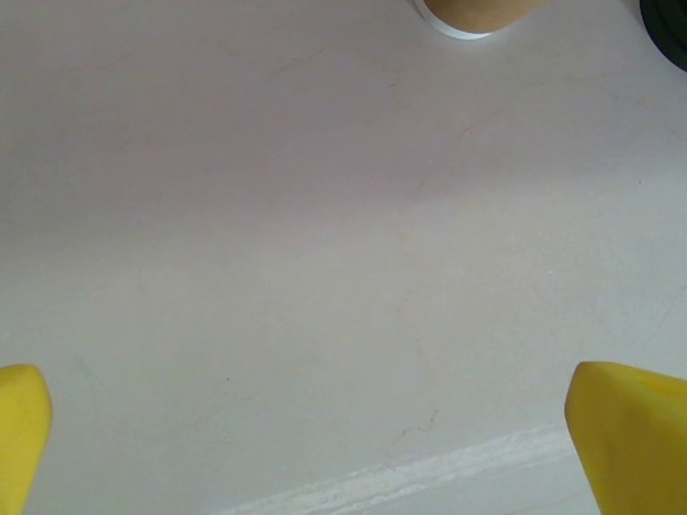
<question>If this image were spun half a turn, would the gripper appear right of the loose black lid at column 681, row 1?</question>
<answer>yes</answer>
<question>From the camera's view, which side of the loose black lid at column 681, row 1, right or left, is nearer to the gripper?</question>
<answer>left</answer>
